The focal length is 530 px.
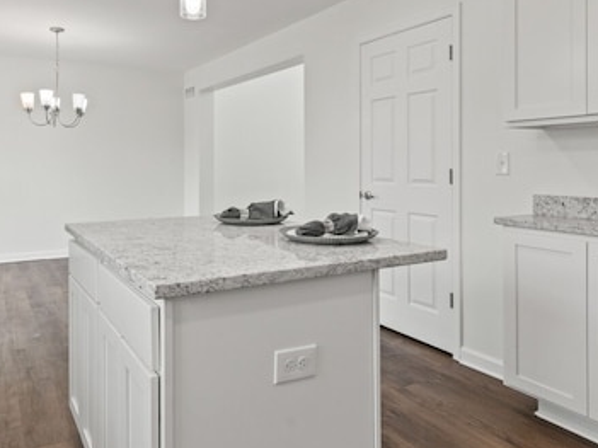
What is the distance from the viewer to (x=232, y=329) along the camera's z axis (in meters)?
1.28

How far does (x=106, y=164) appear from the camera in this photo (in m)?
6.46

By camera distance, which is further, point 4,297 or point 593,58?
point 4,297

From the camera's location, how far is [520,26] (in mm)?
2465

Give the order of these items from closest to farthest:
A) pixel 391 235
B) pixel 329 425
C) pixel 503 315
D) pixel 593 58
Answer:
pixel 329 425 < pixel 593 58 < pixel 503 315 < pixel 391 235

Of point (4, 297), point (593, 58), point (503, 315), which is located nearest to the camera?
point (593, 58)

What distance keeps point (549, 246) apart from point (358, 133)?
5.85 feet

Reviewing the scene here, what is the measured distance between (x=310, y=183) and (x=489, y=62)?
1861mm

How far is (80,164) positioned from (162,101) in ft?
4.47

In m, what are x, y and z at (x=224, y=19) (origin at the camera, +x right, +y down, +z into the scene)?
(-0.64, -1.75, 4.33)

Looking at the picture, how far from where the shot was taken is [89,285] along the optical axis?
189 centimetres

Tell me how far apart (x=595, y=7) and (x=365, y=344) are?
172 centimetres

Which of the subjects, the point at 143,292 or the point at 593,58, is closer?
the point at 143,292

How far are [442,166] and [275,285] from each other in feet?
7.26

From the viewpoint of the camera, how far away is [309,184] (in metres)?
4.46

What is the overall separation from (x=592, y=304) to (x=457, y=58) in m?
1.54

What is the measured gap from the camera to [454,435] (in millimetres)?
2382

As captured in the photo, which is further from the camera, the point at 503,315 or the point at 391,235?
the point at 391,235

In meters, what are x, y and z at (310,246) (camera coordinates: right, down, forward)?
(0.03, 0.06, 1.61)

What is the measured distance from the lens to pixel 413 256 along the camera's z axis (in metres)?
1.49

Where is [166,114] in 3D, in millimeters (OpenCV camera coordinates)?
(-1785, -1465, 6852)

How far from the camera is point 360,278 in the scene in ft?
4.78

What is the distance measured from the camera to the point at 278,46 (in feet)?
15.6
